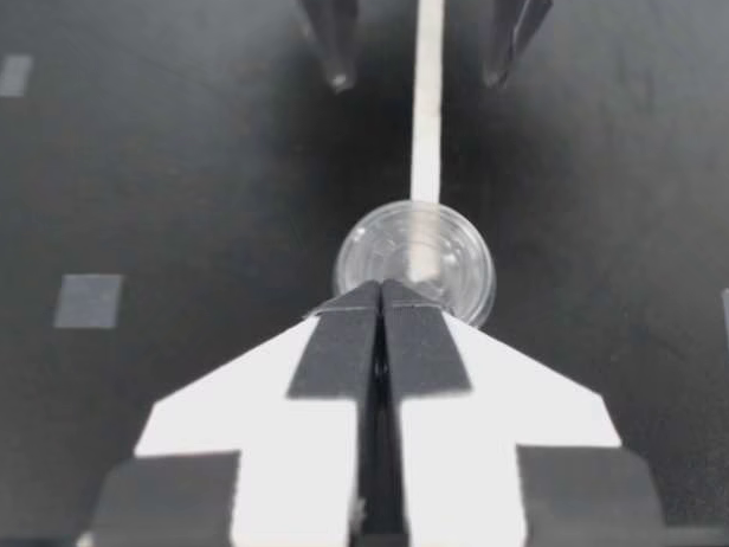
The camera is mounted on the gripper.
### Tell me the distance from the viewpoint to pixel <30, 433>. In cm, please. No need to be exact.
23 centimetres

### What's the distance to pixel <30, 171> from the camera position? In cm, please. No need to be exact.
26 centimetres

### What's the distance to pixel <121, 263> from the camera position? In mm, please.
247 millimetres

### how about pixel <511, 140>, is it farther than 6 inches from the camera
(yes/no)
yes

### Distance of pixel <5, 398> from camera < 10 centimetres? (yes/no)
no

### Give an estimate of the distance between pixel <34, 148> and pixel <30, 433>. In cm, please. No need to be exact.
10 centimetres

